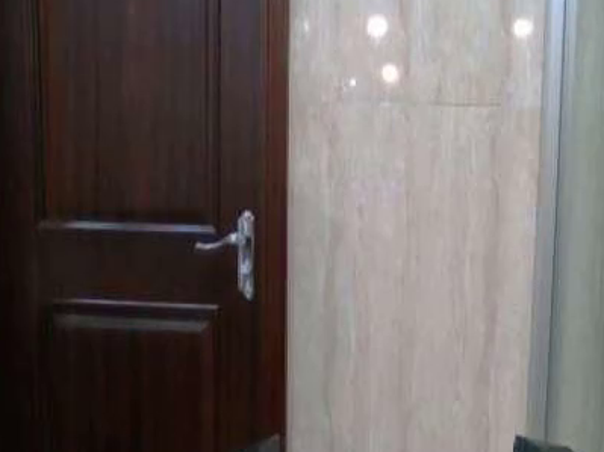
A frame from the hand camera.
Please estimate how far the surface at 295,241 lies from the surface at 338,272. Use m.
0.102 m
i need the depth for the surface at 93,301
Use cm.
124.7 cm
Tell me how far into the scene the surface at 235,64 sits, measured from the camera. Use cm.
116.3 cm
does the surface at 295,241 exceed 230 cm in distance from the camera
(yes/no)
no
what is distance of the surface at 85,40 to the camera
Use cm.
124.1 cm
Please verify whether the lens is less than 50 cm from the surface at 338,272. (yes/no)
no
